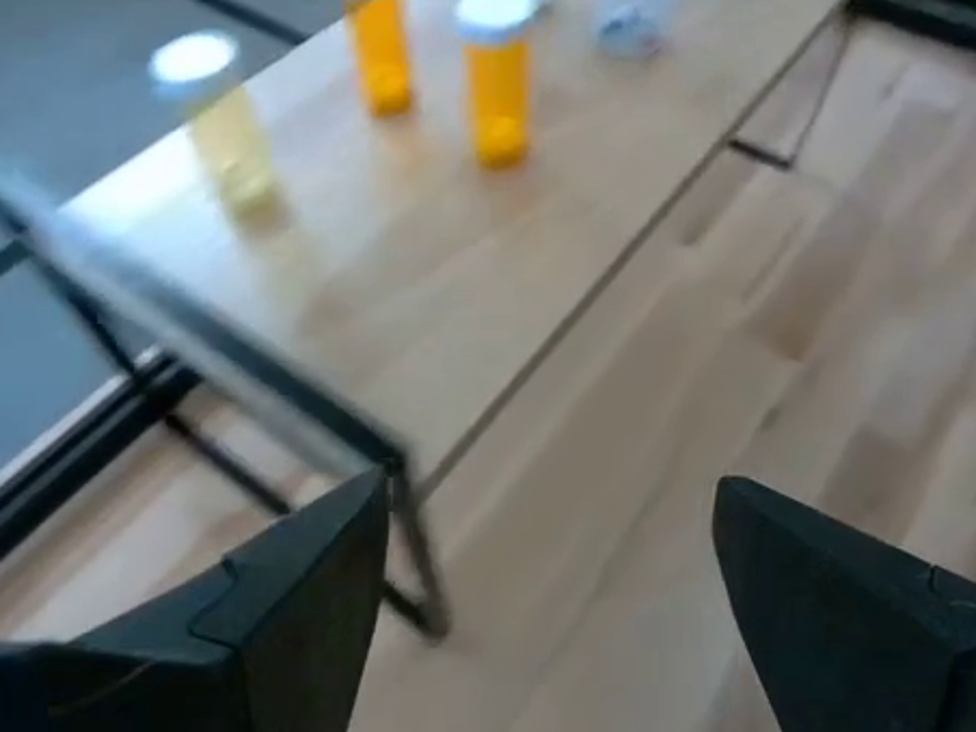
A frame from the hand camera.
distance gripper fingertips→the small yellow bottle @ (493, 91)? Around 7.7 inches.
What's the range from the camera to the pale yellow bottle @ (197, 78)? Around 8.6 inches.
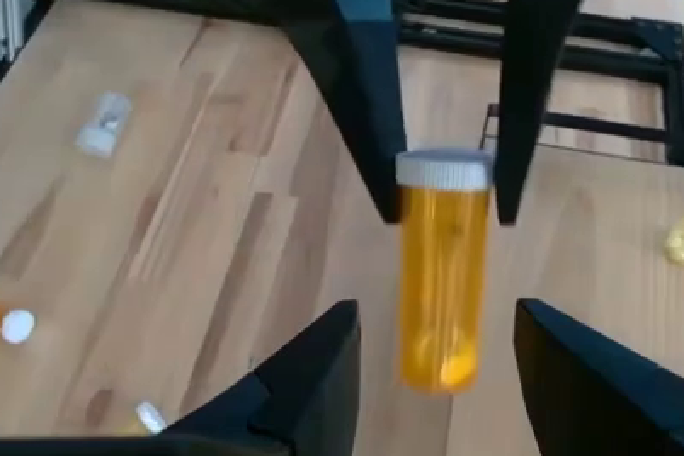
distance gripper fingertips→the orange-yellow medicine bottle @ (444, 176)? Around 1.6 inches.
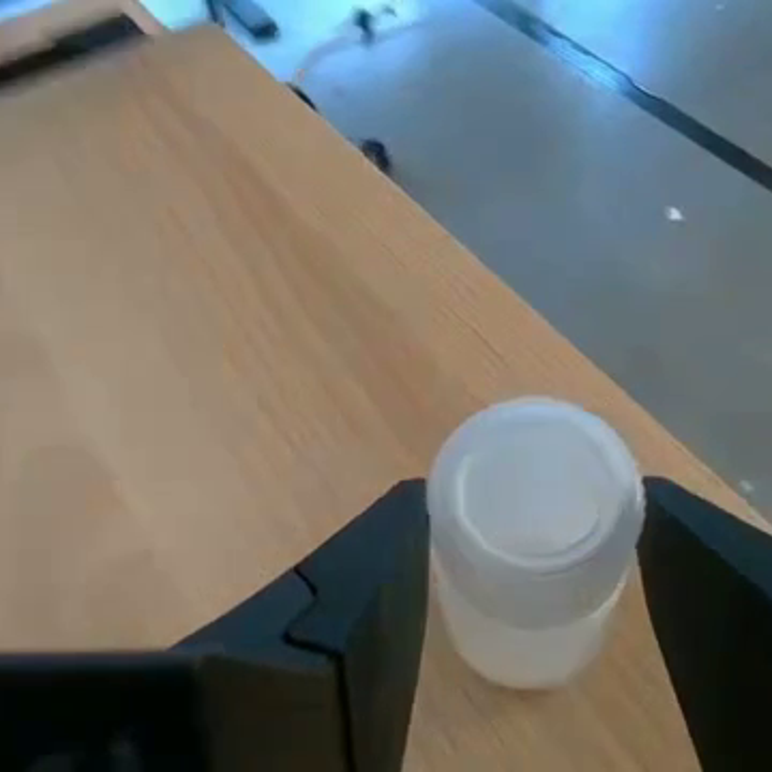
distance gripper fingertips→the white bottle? Around 0.5 inches.
